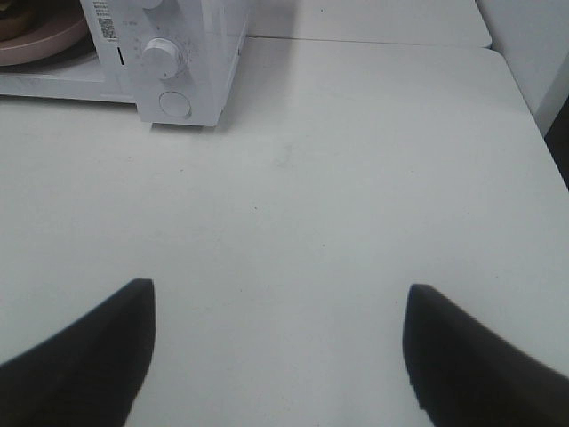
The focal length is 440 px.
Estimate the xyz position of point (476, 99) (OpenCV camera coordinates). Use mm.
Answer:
(251, -128, 585)

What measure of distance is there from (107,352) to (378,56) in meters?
0.635

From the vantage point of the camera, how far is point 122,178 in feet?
1.596

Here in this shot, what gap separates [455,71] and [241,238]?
0.405 m

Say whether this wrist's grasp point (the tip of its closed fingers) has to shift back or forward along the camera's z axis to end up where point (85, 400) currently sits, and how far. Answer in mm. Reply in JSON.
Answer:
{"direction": "back", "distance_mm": 44}

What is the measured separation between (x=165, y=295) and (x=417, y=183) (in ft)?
0.930

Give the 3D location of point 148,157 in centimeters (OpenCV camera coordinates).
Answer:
(-15.6, -4.5, 50.8)

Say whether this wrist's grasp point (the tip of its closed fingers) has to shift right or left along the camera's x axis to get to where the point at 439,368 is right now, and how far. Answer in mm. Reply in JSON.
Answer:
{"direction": "right", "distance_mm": 35}

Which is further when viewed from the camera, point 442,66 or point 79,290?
point 442,66

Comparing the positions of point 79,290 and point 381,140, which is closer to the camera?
point 79,290

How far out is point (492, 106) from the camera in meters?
0.575

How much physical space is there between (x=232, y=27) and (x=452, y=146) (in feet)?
1.022

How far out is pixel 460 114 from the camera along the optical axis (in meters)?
0.564

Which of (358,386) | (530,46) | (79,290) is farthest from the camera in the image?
(530,46)

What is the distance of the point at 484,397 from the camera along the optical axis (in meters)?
0.083

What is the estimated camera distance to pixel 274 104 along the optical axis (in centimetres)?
57.6

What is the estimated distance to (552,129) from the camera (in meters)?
0.566

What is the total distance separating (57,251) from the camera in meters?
0.422

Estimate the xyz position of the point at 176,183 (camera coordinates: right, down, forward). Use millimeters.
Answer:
(-117, -15, 481)

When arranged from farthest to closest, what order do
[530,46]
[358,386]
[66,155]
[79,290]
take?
[530,46], [66,155], [79,290], [358,386]

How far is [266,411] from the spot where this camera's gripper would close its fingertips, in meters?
0.242

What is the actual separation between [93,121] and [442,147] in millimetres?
421

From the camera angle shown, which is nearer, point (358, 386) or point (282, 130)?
point (358, 386)

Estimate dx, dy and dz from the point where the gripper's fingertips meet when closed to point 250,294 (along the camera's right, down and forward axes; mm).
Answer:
(-31, 54, 271)

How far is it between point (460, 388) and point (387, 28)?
694 millimetres

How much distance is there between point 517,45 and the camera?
623 mm

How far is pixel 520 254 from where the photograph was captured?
422mm
